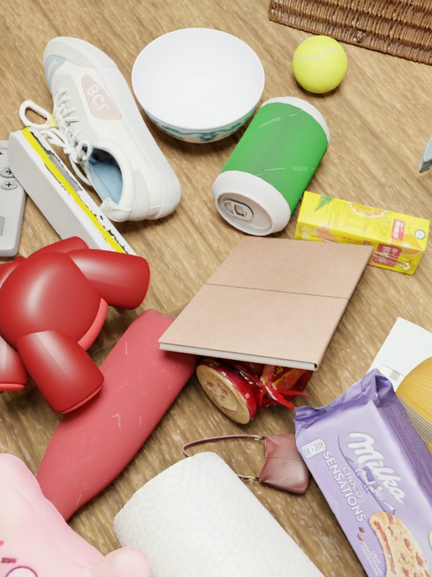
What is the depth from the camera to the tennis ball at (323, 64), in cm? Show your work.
Opposite edges: (319, 35), (319, 94)
True size across the view ≈ 7.0 cm
Size in the image = 94 - 35 = 59 px
Focal length ≈ 730 px
Depth = focal length × true size / size in the image = 730 × 7.0 / 59 = 86.6 cm
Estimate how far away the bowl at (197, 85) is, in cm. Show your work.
Opposite edges: (131, 85), (264, 85)
True size across the view ≈ 15.1 cm
Size in the image = 264 - 131 = 133 px
Depth = focal length × true size / size in the image = 730 × 15.1 / 133 = 82.9 cm
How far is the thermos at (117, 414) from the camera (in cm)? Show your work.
Opposite edges: (173, 319), (47, 499)
True size across the view ≈ 19.5 cm
Size in the image = √((173 - 47)² + (499 - 319)²) = 220 px
Depth = focal length × true size / size in the image = 730 × 19.5 / 220 = 64.7 cm
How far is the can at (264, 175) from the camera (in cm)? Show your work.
Opposite edges: (307, 102), (235, 228)
True size across the view ≈ 15.6 cm
Size in the image = √((307 - 235)² + (228 - 102)²) = 145 px
Depth = focal length × true size / size in the image = 730 × 15.6 / 145 = 78.5 cm
